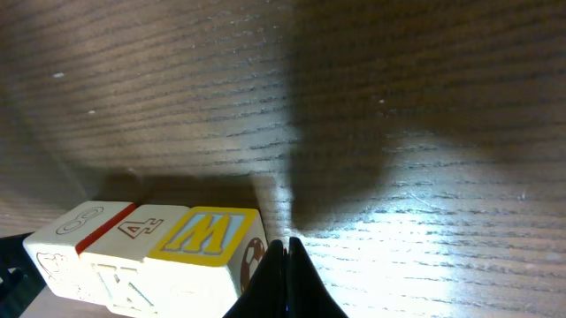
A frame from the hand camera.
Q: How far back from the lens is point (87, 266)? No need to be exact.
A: 10 centimeters
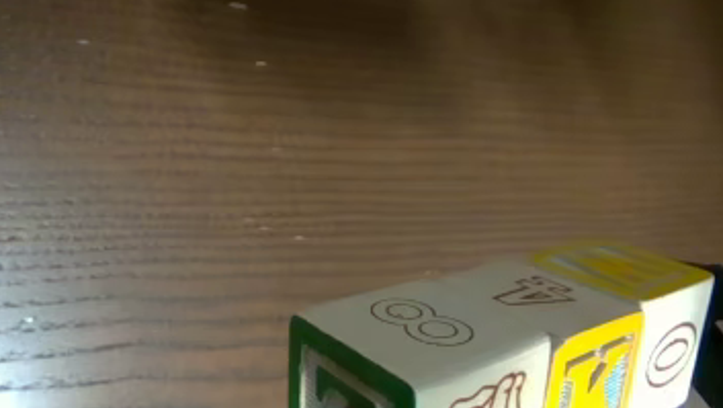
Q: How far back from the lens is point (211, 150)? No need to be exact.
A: 20 centimeters
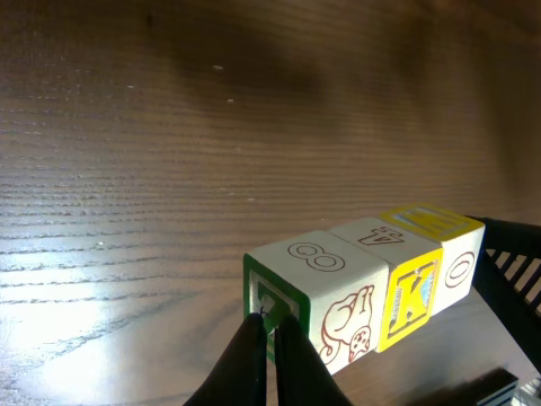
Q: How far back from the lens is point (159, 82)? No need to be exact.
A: 17 centimeters
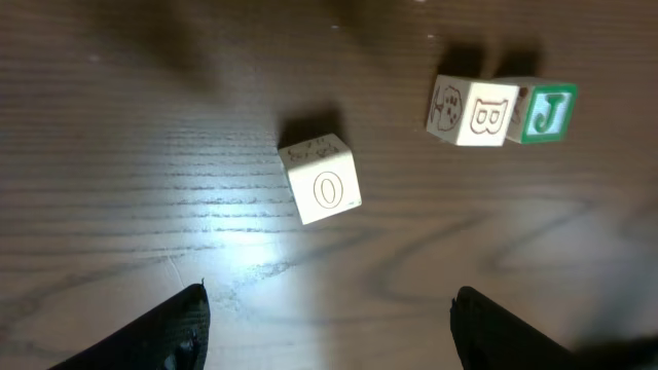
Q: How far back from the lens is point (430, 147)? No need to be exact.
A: 20 centimeters
